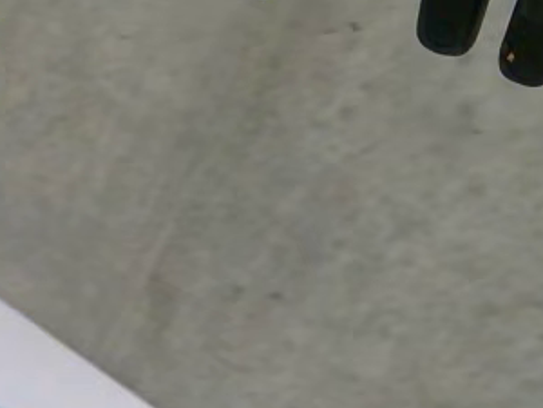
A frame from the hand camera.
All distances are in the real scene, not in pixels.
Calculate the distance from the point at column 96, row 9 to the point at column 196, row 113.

6 inches

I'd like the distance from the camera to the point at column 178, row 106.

28 inches

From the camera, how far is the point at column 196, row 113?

28 inches

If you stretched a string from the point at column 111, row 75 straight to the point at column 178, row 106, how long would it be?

3 inches

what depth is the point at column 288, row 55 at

27 inches

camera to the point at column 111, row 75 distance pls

29 inches

